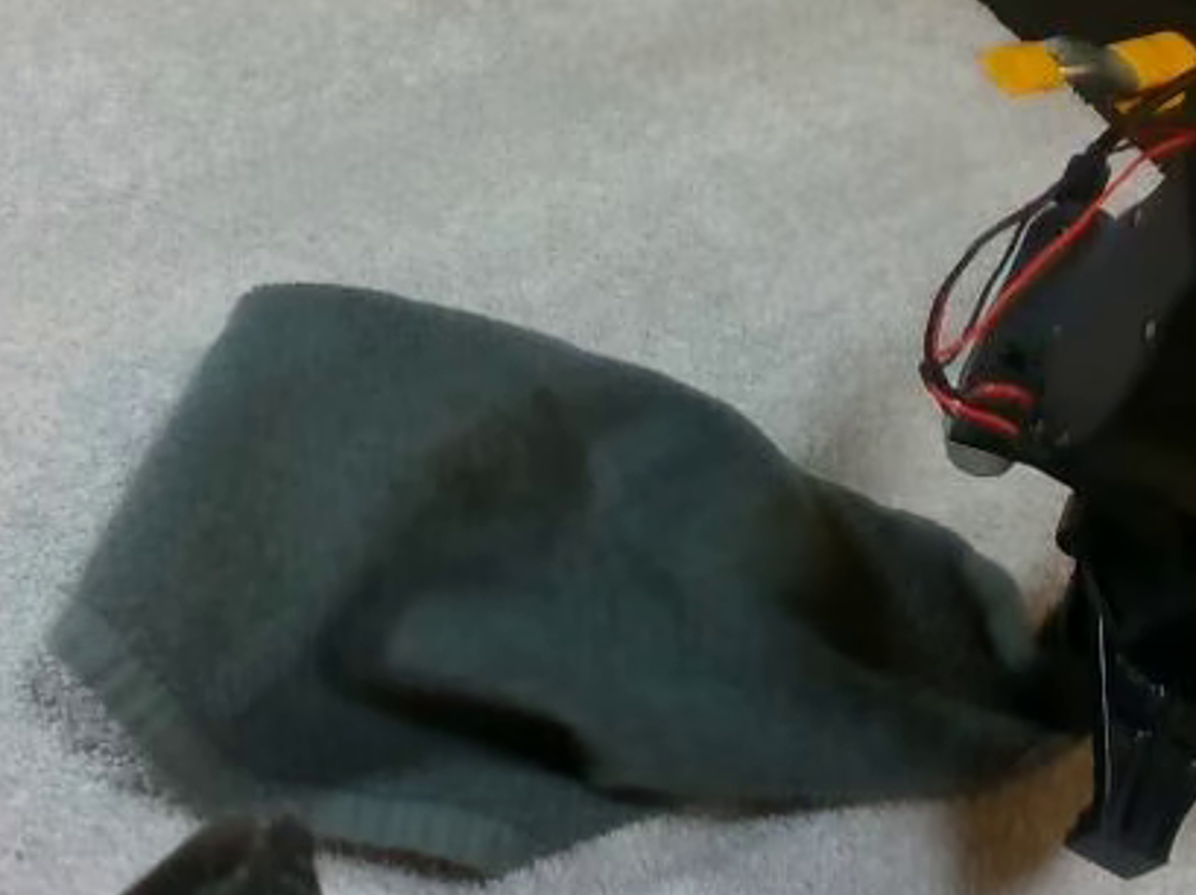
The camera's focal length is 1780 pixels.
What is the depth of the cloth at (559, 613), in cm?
51.2
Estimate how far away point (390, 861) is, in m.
0.451
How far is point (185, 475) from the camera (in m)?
0.494
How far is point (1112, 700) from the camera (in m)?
0.428
